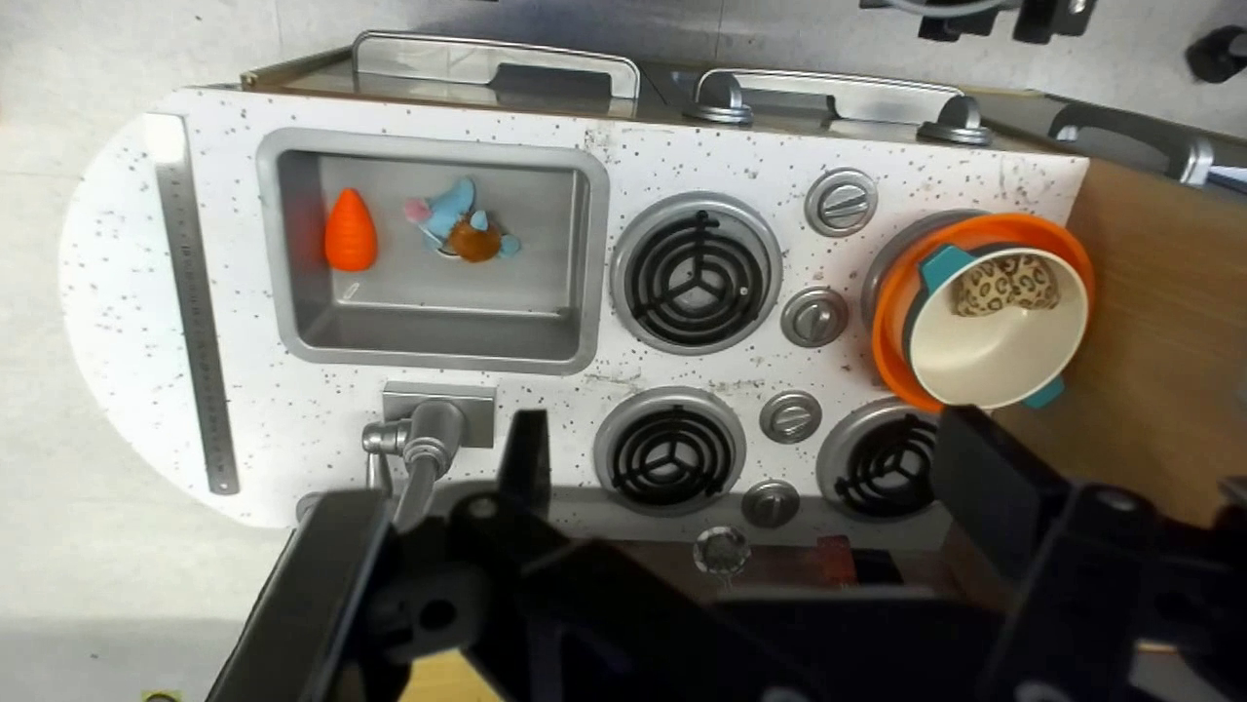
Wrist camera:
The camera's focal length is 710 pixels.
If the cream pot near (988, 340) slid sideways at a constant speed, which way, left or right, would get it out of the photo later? left
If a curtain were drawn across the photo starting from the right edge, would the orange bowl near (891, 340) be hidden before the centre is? yes
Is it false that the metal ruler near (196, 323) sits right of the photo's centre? yes
